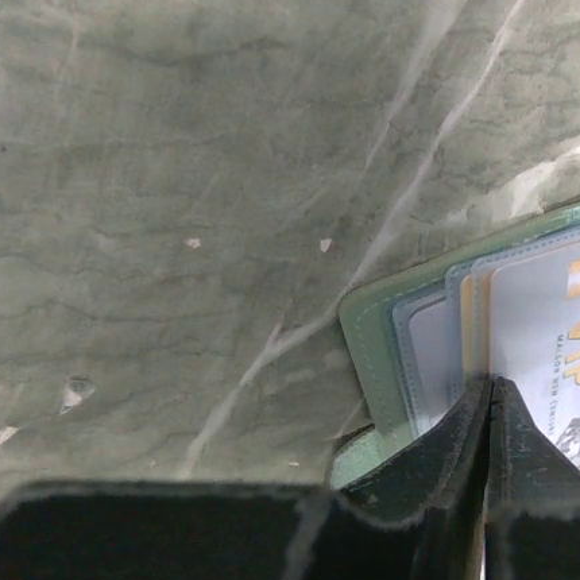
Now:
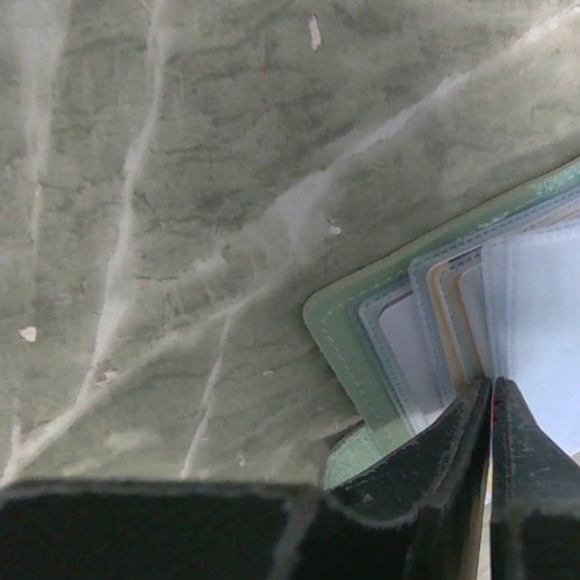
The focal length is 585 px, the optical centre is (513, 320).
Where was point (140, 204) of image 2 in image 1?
[438, 156]
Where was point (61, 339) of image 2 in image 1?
[341, 254]
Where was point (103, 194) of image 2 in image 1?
[420, 142]
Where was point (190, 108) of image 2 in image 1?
[498, 91]
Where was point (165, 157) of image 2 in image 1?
[467, 123]
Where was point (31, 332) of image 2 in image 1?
[327, 243]
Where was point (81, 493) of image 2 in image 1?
on the gripper
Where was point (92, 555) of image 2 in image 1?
on the gripper
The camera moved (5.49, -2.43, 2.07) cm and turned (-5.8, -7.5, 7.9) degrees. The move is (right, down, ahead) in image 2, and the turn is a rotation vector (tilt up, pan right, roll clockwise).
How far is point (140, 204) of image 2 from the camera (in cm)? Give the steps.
Same point in image 1: (438, 156)
Lens distortion: small
With the camera's turn undone = (438, 156) rotated by (5.8, 7.5, -7.9) degrees = (487, 99)
Disparity in x = 487 − 140 = 347 px
Pixels from centre = 487 − 513 = -26 px
Depth = (focal length × move right − pixels from centre × move ahead) / disparity = (585 × 5.49 − (-26) × 2.07) / 347 = (3211.65 − (-53.82)) / 347 = 3265.47 / 347 = 9.4 cm
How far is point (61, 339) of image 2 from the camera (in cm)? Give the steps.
Same point in image 1: (341, 254)
Lens distortion: too large to triangulate
Depth by eye ≈ 9.7 cm
